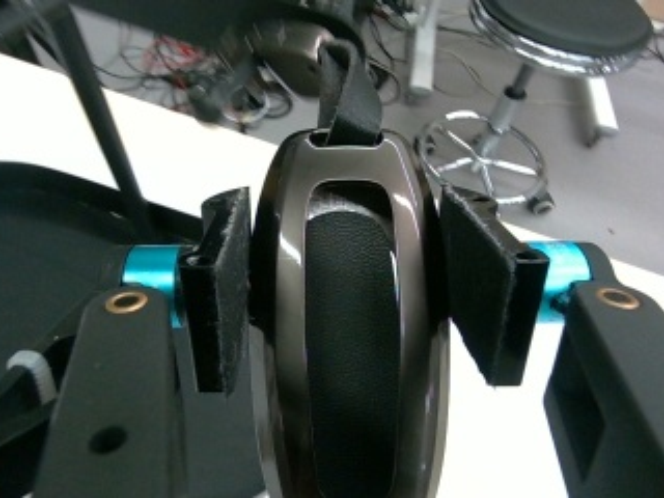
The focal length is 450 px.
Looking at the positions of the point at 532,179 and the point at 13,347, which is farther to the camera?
the point at 532,179

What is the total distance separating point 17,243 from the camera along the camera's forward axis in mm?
282

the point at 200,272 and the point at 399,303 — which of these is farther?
the point at 399,303

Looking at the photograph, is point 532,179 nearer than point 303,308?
No

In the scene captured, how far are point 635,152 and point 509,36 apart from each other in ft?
2.996

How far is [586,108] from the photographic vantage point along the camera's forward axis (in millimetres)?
1486

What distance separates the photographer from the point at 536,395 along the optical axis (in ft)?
0.892

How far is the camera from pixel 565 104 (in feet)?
5.022

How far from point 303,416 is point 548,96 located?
1.718m

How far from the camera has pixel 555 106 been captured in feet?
4.985

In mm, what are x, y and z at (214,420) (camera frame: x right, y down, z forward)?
(-63, 92, 239)

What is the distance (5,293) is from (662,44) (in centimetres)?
232.8

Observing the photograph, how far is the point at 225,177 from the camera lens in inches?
14.08

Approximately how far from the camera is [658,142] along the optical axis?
58.08 inches

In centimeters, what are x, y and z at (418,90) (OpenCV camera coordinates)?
(26.2, -48.7, 139.6)

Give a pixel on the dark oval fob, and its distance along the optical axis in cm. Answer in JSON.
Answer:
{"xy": [347, 333], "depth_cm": 9.5}

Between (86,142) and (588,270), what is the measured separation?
1.183 ft

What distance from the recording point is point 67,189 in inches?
11.46
